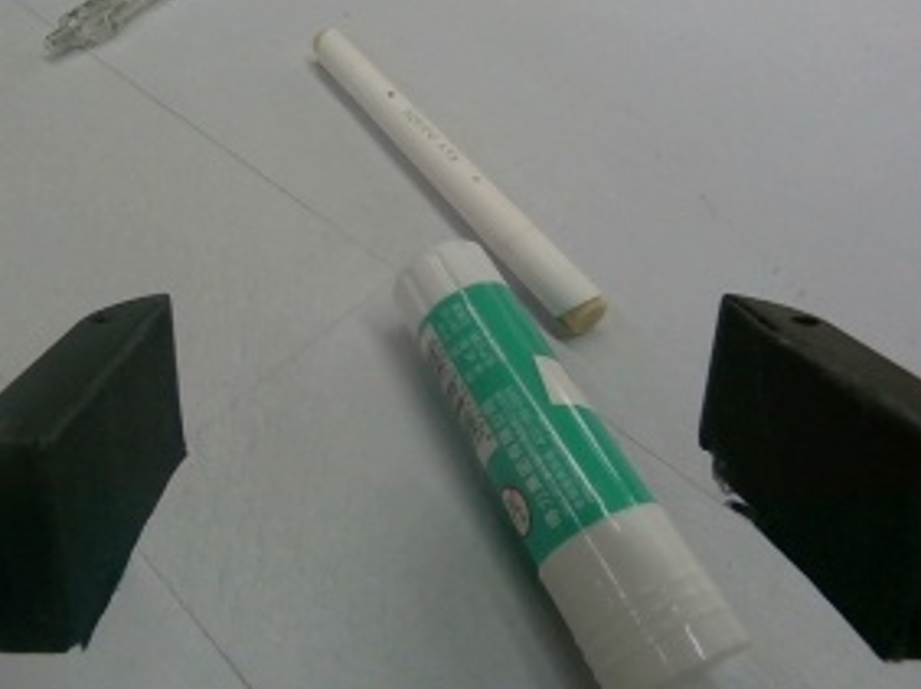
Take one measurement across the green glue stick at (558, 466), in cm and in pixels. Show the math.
Physical size ≈ 2.4 cm
Opposite edges: (504, 502), (608, 435)
Size in pixels = √((608 - 504)² + (502 - 435)²) = 124 px
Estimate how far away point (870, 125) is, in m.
0.240
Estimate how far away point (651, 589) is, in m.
0.119
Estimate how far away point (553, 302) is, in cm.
18.0
